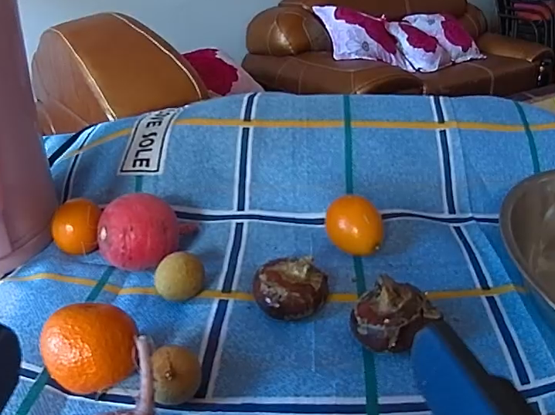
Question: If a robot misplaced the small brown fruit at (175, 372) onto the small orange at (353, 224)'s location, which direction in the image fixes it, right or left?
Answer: Left.

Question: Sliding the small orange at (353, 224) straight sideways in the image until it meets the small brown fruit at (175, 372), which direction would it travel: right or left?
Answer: Left.

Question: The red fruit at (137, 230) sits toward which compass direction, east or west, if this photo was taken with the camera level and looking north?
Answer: West.

